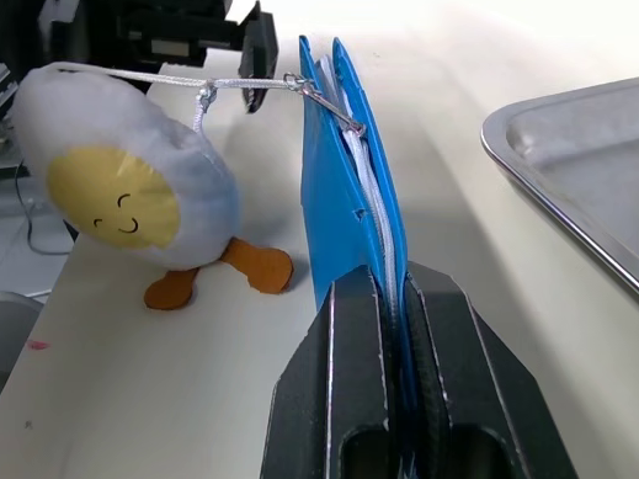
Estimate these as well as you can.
Compared to pixel x=478, y=329, how much farther from the lens is pixel x=197, y=389? Round it. Say it as you would aloud. Answer: Nine centimetres
Where along the depth axis is pixel x=461, y=358, counting from the camera? Round it. Say it as you would aloud. Answer: Six centimetres
How far is pixel x=506, y=262 from where the picture was taken? Round it. Say it as you would aloud. Answer: Twenty centimetres
Depth to pixel x=618, y=165, please. Round it. Say it as you would aloud. Answer: Twenty-six centimetres
Now find how far pixel x=19, y=127 is from pixel x=197, y=389. Round it. Say it as you would aloud. Answer: Twelve centimetres
Depth of pixel x=19, y=127 from the viewer? Round it. Say it as you would aloud. Answer: Eighteen centimetres
Find the depth of pixel x=144, y=266. Round it. Say it as you would aloud. Answer: Twenty-one centimetres
